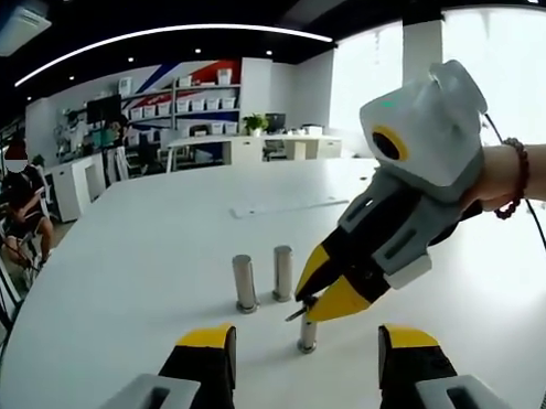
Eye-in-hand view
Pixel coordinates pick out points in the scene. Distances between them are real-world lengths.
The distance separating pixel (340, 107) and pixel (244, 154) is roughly 7.8 ft.
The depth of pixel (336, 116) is 13.8 ft.
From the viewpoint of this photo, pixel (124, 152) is 10.8 ft away.
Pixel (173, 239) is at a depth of 1.3 ft.
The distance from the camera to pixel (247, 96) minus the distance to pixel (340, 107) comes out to 3.3 ft.
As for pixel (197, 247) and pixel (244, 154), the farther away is pixel (244, 154).
